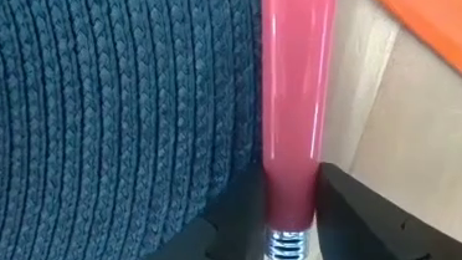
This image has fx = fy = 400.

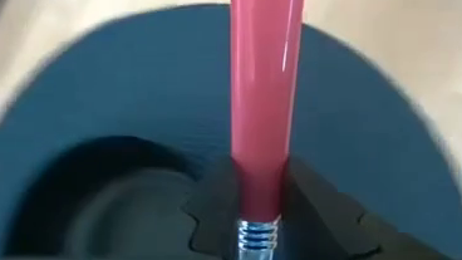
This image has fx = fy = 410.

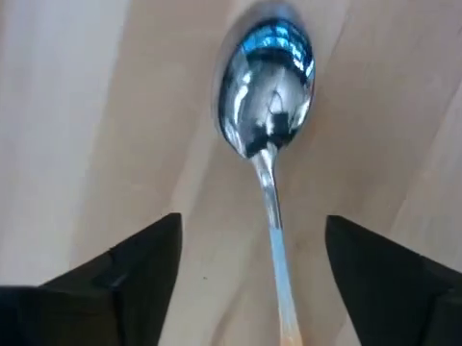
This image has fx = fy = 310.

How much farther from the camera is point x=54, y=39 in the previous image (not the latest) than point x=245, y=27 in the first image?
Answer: 27.0 cm.
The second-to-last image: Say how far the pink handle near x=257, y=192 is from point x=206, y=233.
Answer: 3.5 cm.
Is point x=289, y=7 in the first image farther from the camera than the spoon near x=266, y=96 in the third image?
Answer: Nope.
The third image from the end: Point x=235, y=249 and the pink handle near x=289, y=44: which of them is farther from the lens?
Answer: The pink handle near x=289, y=44.
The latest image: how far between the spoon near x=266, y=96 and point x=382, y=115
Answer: 4.7 cm.
